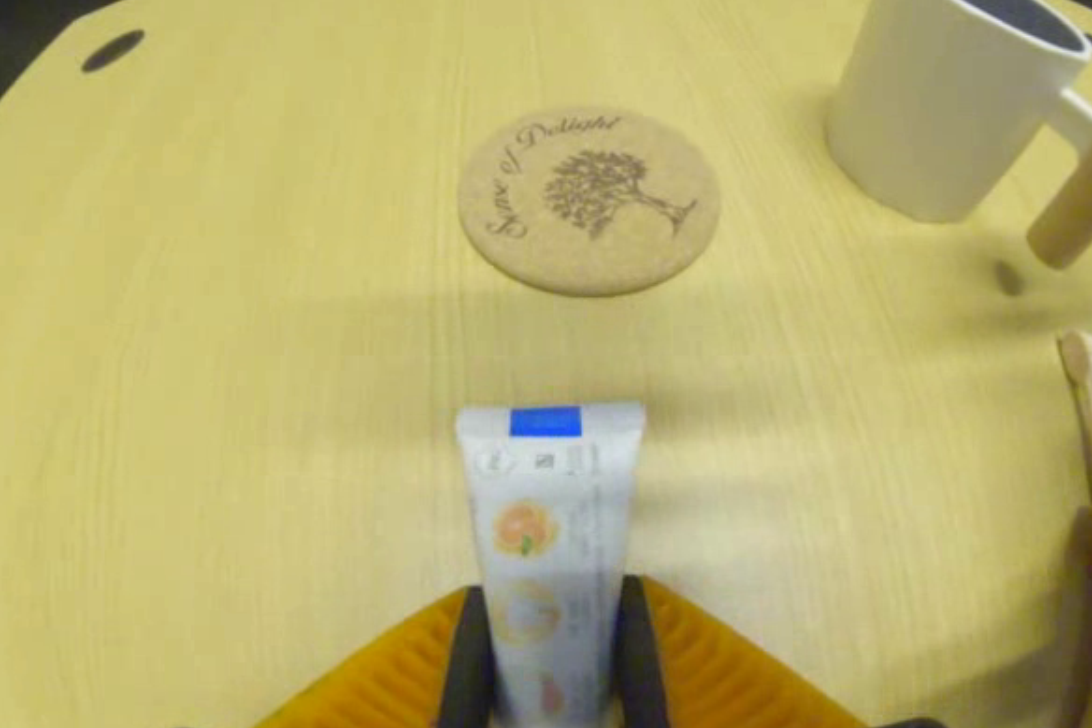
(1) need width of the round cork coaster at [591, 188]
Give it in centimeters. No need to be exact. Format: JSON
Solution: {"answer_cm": 10}
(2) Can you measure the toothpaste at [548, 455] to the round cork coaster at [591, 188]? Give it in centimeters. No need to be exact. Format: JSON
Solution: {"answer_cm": 15}
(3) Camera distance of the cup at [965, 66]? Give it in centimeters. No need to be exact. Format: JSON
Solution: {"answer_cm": 14}
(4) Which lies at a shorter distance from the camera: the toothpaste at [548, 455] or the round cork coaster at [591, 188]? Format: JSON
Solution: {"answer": "toothpaste"}
